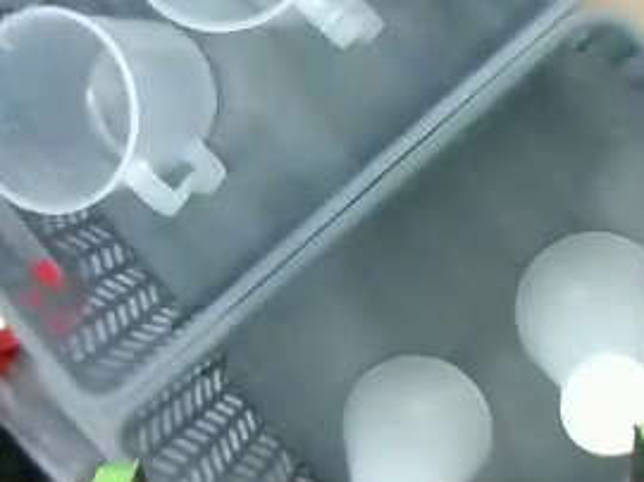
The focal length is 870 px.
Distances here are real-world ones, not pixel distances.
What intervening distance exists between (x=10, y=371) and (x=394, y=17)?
4.498 ft

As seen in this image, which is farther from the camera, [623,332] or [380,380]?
[380,380]

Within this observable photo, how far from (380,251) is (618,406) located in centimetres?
18.5

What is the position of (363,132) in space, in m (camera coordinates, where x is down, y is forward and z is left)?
(-0.058, 0.462, -0.022)

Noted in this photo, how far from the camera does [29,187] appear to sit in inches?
15.84

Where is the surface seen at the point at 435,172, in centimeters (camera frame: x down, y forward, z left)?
(-3.6, 45.7, -6.0)

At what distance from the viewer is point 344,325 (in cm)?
48.8

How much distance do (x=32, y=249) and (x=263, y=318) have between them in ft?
0.456

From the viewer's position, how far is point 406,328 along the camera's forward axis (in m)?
0.478

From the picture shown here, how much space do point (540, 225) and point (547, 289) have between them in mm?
45

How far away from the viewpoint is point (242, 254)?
0.493 metres

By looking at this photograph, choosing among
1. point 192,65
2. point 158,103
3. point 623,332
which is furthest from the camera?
point 192,65

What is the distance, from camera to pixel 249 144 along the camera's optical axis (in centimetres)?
47.9

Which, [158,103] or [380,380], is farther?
[380,380]

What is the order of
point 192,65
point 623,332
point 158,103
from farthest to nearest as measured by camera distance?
point 192,65 → point 158,103 → point 623,332

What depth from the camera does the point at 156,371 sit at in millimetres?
380

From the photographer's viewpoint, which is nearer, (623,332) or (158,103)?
(623,332)

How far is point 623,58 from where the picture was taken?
0.388 meters

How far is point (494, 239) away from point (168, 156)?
17.6cm

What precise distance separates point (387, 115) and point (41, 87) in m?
0.185

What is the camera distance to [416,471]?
39.3cm

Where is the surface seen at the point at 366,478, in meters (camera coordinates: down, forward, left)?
(0.112, 0.397, -0.021)

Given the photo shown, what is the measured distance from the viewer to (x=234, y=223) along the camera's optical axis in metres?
0.490
